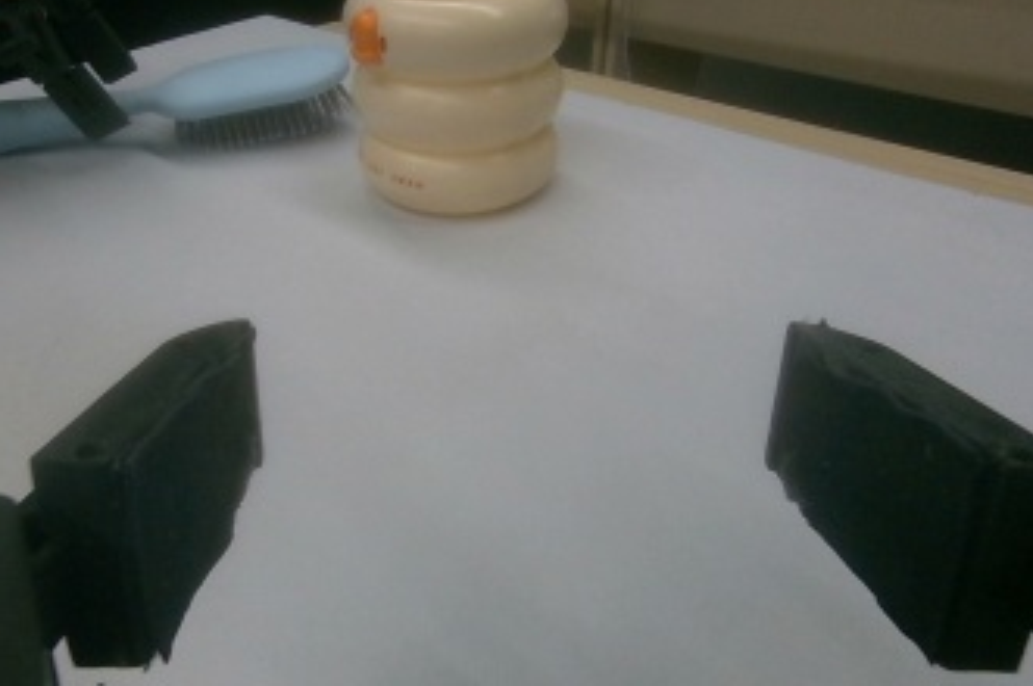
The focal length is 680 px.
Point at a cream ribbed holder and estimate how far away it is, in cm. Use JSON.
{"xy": [457, 23], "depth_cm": 27.7}
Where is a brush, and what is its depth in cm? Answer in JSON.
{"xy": [254, 98], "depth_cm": 39.7}
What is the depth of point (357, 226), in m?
0.329
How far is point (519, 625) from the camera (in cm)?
17.1
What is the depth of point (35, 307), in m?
0.281
